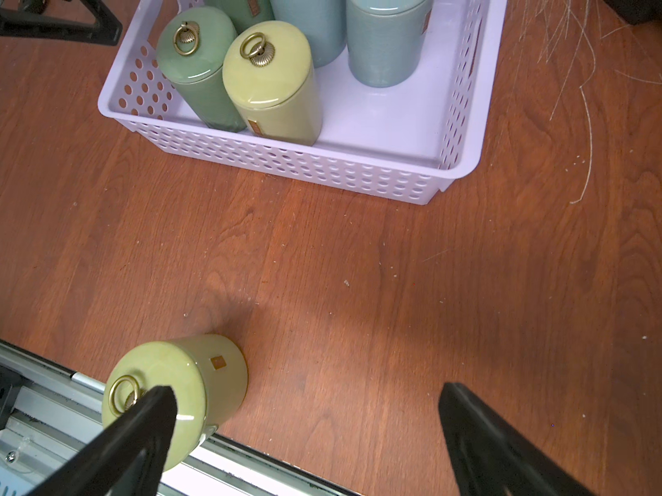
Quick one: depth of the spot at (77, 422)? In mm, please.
I'd estimate 267 mm.
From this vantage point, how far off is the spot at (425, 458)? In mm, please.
240 mm, roughly.
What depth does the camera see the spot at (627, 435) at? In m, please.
Looks like 0.23 m.
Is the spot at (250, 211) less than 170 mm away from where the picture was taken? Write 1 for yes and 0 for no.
0
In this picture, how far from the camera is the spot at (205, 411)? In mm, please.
I'd estimate 184 mm.
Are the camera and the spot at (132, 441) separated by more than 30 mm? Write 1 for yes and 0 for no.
1
